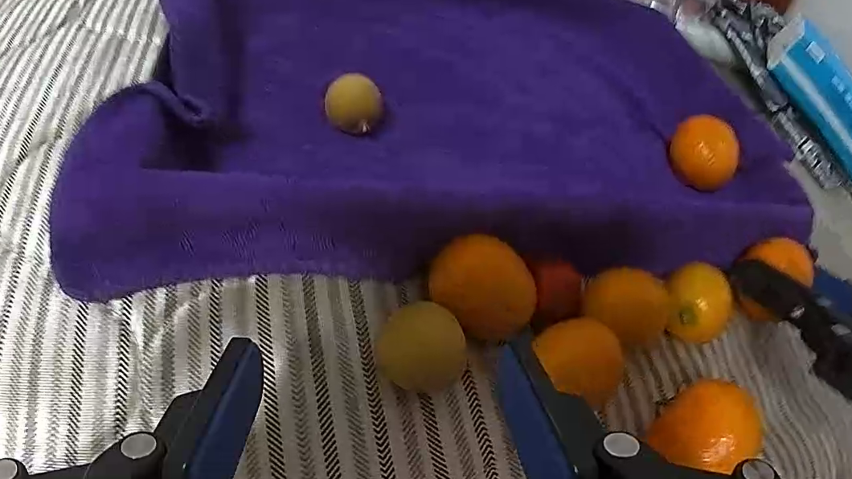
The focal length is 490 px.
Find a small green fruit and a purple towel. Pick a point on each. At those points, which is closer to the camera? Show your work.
Small green fruit: at (353, 101), depth ≈ 19.1 cm
Purple towel: at (469, 114), depth ≈ 23.0 cm
Depths: 19.1 < 23.0
Closer: small green fruit
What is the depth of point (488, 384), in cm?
15.4
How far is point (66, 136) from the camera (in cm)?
18.5
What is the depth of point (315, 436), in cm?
13.5
